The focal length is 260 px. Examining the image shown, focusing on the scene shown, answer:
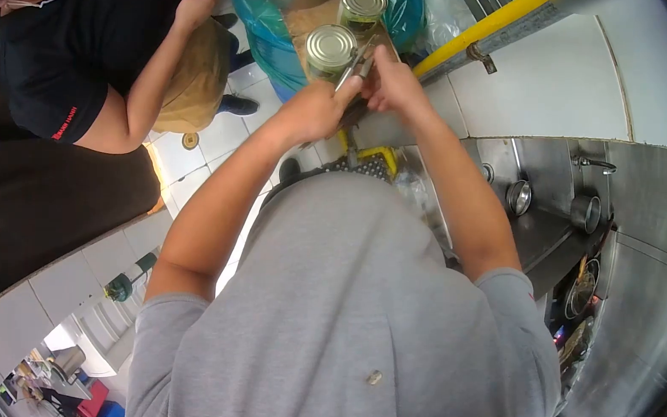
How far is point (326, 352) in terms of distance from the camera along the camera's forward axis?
17.6 cm

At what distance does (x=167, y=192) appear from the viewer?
132.6 centimetres

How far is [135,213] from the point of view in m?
1.129

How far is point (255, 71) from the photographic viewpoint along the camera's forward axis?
128.8cm

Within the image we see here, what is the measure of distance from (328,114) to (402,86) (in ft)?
0.419

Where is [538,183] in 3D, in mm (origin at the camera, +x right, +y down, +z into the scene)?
(1015, -127, 989)

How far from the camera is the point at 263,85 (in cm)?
131.8

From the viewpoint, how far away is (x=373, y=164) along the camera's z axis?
147.6 centimetres

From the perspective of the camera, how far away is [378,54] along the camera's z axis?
0.371 metres

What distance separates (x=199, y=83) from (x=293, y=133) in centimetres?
42.0

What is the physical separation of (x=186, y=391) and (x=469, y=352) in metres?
0.228

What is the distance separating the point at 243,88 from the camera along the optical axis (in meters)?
1.302

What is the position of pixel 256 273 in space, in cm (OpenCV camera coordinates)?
(-7.3, 6.2, 23.7)

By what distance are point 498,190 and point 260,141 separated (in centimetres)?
123.5

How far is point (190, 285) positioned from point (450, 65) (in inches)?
18.14

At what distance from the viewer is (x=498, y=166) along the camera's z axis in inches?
42.15

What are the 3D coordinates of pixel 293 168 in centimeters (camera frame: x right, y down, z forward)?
(-22.1, -22.1, 142.9)
